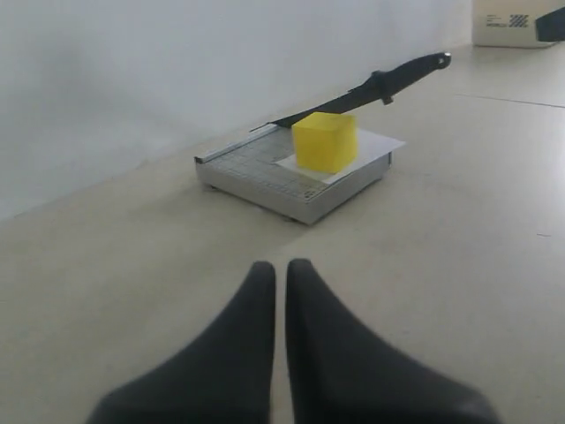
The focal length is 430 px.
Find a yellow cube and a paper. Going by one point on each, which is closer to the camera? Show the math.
Yellow cube: at (324, 137), depth ≈ 54.2 cm
Paper: at (375, 146), depth ≈ 62.0 cm
Comparison: 54.2 < 62.0
Closer to the camera: yellow cube
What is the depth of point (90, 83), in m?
0.656
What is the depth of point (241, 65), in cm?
84.8
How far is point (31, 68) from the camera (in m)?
0.594
